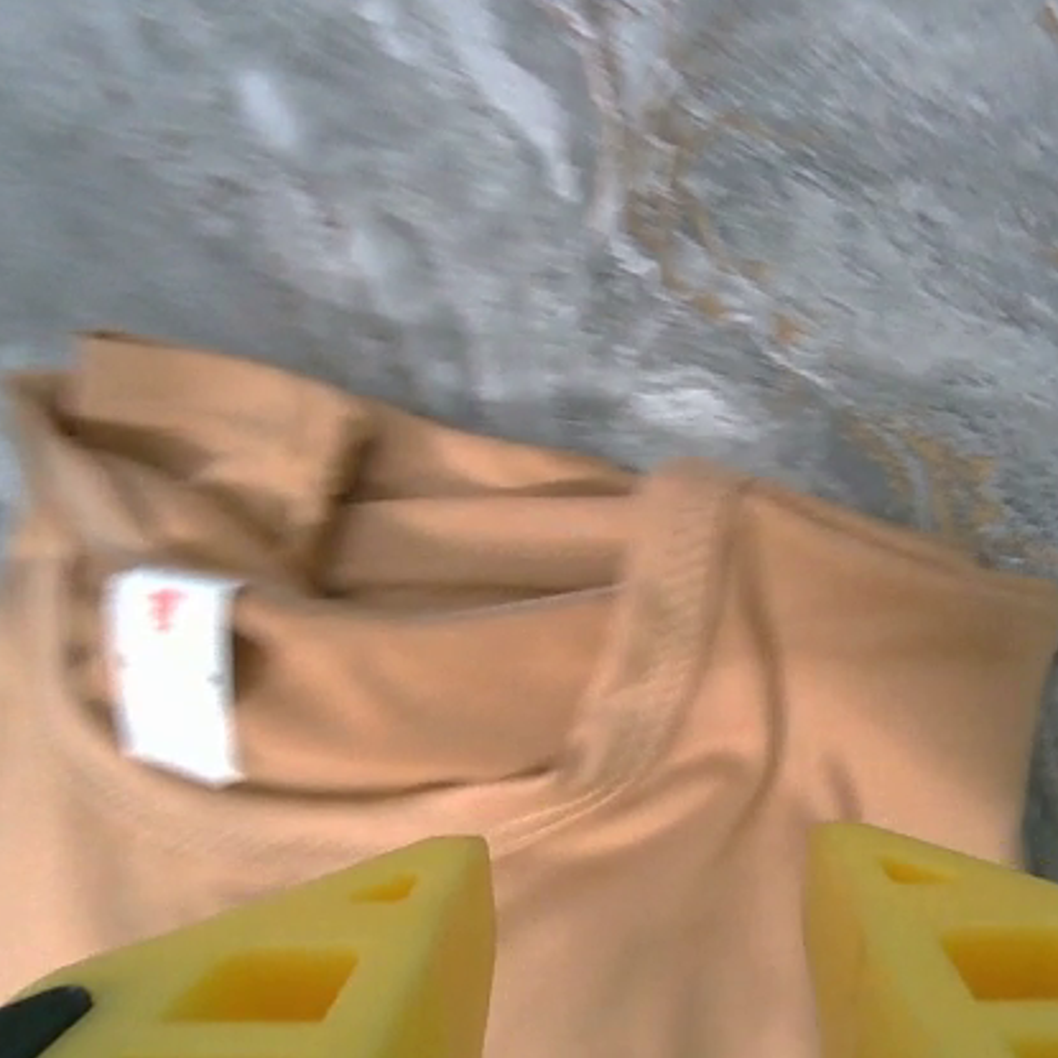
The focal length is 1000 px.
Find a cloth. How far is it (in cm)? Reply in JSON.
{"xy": [577, 661], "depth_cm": 14.9}
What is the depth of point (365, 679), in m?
0.16
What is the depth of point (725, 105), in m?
0.18
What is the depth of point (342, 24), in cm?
23.6
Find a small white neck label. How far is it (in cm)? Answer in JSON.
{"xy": [164, 613], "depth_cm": 16.7}
